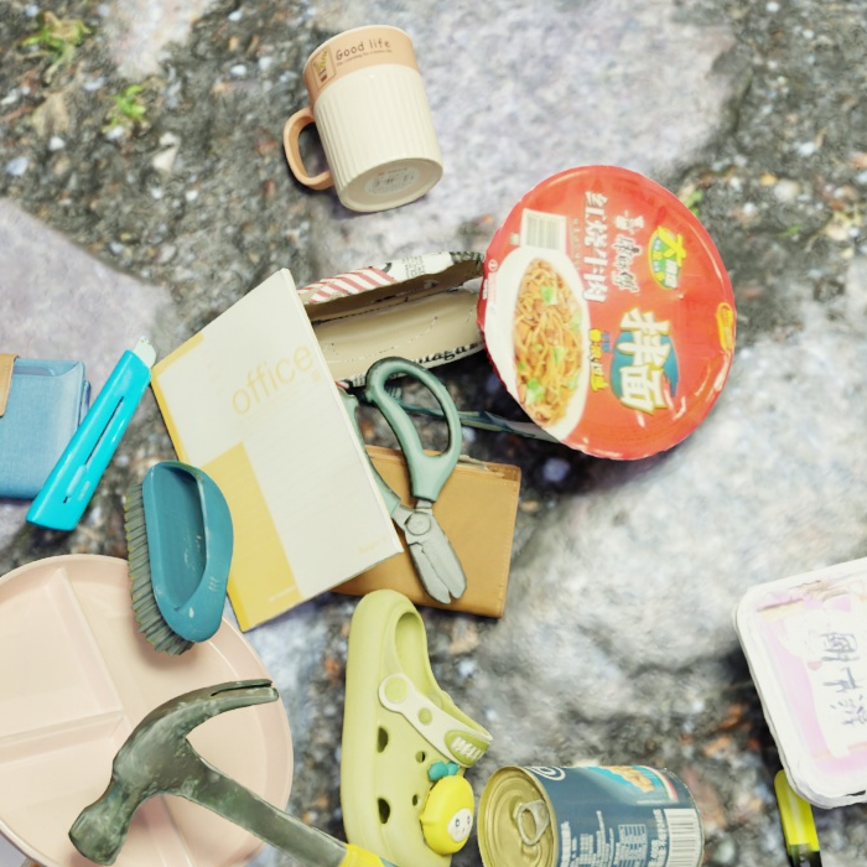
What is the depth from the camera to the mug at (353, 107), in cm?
83.6
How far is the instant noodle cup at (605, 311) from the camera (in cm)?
75.6
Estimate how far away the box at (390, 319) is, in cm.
79.7
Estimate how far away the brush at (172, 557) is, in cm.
74.8
